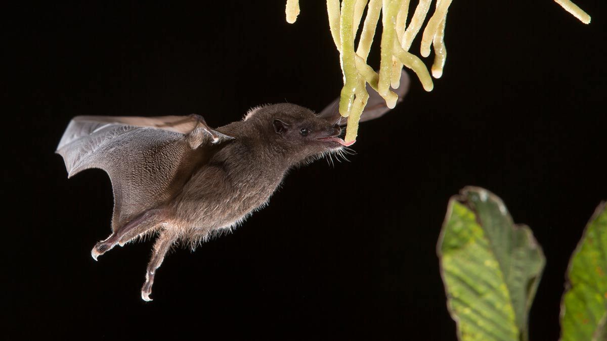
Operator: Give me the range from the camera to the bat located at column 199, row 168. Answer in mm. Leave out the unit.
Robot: 281
